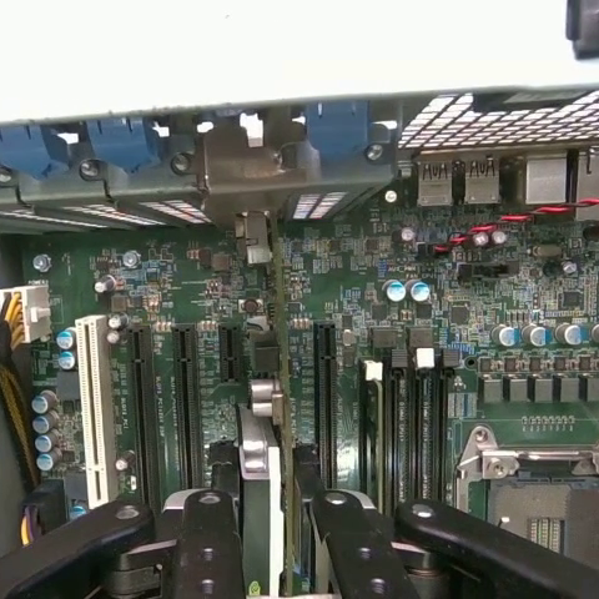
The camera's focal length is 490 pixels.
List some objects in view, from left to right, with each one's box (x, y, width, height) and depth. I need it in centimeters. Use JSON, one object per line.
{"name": "silver capacitor", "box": [31, 389, 28, 25], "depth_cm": 22.4}
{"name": "silver capacitor", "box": [32, 411, 28, 23], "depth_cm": 22.4}
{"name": "white PCI slot", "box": [75, 316, 44, 193], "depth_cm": 21.0}
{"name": "blue plastic clip", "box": [86, 117, 75, 55], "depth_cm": 9.4}
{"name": "silver capacitor", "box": [94, 275, 23, 20], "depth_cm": 21.5}
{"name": "black memory slot", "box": [129, 324, 33, 190], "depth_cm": 21.9}
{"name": "black memory slot", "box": [172, 324, 33, 165], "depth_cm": 22.1}
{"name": "black expansion slot", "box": [218, 324, 27, 59], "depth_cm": 21.2}
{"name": "blue plastic clip", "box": [306, 101, 65, 59], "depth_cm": 9.1}
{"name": "black memory slot", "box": [313, 322, 24, 166], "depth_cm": 21.0}
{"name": "silver capacitor", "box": [490, 324, 27, 23], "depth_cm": 20.1}
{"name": "silver capacitor", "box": [522, 324, 25, 23], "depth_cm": 20.0}
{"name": "silver capacitor", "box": [554, 323, 29, 23], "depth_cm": 19.8}

